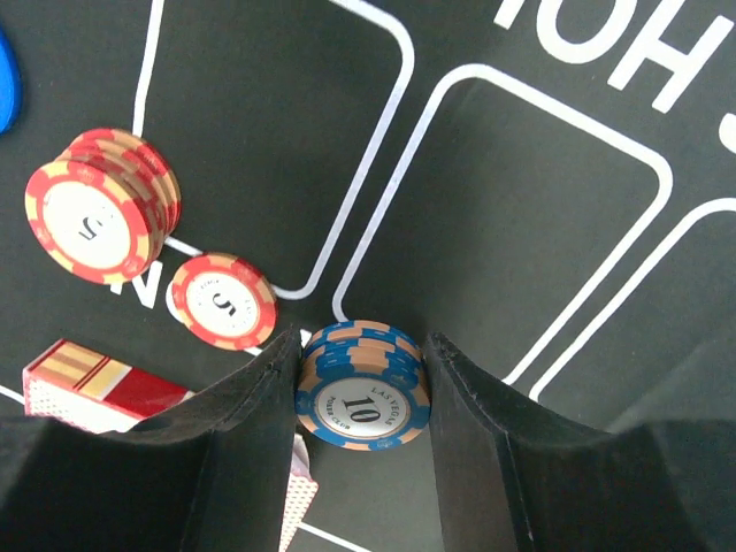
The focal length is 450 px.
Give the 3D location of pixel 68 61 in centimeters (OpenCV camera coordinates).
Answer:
(-8.9, -6.5, 13.2)

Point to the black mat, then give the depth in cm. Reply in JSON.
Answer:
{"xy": [518, 259], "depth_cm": 13.9}

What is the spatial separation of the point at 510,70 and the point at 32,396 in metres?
0.208

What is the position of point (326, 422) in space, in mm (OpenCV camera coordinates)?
(-13, 43, 138)

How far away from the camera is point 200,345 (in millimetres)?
178

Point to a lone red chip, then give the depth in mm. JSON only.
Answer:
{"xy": [223, 300], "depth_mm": 161}

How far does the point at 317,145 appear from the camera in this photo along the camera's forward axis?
0.434 ft

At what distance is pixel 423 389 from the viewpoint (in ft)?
0.418

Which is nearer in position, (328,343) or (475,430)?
(475,430)

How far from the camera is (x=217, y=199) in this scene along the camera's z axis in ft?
0.478

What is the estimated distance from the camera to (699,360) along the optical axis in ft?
0.479

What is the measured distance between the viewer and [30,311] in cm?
18.4

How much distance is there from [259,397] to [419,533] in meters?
0.166

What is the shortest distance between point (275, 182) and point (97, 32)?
6.4 centimetres

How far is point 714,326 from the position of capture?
0.139 m

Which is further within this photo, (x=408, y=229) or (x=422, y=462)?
(x=422, y=462)

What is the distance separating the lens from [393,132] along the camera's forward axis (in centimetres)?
12.7

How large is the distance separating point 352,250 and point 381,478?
112 millimetres

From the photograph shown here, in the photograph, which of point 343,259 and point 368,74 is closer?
point 368,74
